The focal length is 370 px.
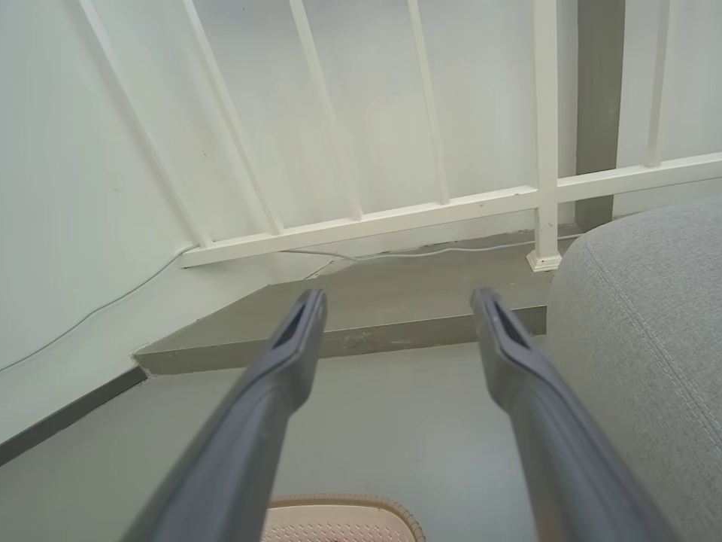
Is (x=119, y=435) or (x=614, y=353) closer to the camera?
(x=614, y=353)

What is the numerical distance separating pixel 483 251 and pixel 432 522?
61.3cm

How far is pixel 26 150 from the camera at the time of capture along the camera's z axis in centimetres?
71.7

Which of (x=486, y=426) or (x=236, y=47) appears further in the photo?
(x=236, y=47)

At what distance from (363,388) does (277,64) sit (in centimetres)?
77.1

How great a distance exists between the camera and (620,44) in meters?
0.70

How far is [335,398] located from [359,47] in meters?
0.78

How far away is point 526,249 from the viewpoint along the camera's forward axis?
33.92 inches

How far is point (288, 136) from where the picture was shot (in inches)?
38.07

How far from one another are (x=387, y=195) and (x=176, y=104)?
21.55 inches

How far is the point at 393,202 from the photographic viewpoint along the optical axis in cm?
102.9

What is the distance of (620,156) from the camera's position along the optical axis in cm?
80.9

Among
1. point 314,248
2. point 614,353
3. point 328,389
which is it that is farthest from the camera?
point 314,248

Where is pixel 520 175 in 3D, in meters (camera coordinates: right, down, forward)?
(0.418, -0.251, 0.929)

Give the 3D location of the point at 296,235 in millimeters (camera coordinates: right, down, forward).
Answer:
(-142, -80, 838)

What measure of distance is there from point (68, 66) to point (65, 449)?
796 millimetres

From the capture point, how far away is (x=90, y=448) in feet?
2.62

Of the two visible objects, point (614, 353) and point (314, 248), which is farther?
point (314, 248)

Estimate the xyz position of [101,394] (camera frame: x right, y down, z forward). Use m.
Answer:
(-0.628, 0.300, 0.912)

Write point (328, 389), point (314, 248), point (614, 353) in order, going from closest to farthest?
point (614, 353) < point (328, 389) < point (314, 248)

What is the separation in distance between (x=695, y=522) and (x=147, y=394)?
1.02 meters

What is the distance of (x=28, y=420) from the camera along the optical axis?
841 millimetres

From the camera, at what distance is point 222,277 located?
1.00 metres
